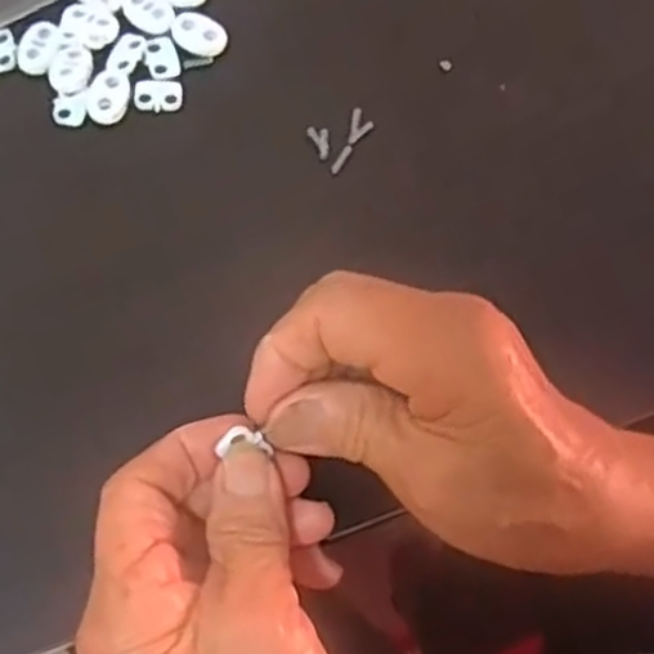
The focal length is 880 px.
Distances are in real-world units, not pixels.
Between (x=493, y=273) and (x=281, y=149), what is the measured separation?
105mm

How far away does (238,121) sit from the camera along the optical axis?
364 mm

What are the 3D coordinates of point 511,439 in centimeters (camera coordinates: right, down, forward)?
(4.8, 3.1, 23.4)

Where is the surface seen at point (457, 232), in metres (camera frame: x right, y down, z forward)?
(0.054, -0.038, 0.387)

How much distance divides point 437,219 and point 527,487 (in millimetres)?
173

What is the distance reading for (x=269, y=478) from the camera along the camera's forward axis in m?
0.254

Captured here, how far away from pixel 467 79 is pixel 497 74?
1.3cm

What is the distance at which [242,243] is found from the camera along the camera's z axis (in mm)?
367

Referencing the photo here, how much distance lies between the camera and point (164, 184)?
1.161ft

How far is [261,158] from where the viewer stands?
367mm

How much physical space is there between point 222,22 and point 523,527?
23.7 cm

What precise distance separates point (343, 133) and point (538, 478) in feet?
0.567

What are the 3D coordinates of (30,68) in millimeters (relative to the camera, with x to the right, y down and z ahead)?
(-117, -99, 348)

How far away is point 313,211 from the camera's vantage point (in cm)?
37.5

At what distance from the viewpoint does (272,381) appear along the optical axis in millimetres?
258

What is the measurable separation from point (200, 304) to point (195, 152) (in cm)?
6.0

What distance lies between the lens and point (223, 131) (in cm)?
36.3

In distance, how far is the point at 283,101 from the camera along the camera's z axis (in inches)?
14.55
